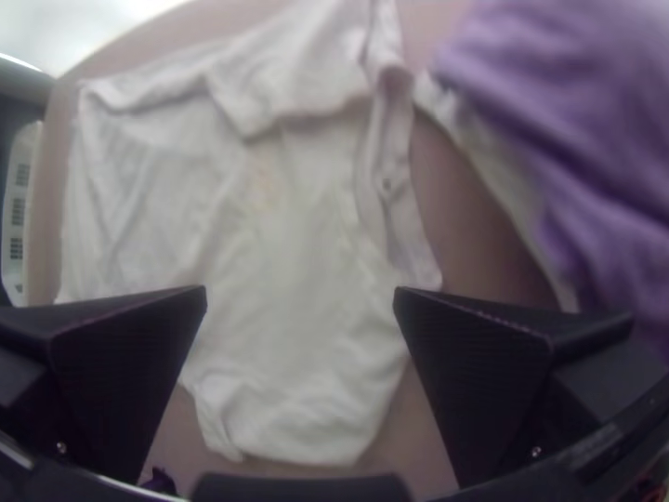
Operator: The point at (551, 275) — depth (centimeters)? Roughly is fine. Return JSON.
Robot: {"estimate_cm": 15}
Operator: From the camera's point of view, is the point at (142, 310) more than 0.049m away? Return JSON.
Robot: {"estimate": true}
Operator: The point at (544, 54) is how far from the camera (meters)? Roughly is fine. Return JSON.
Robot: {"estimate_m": 0.09}
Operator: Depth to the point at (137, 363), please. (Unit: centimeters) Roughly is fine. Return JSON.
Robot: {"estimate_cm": 6}
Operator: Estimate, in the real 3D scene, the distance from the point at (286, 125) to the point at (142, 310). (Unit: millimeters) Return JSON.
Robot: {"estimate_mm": 247}
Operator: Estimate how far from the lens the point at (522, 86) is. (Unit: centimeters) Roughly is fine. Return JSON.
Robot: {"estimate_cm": 10}
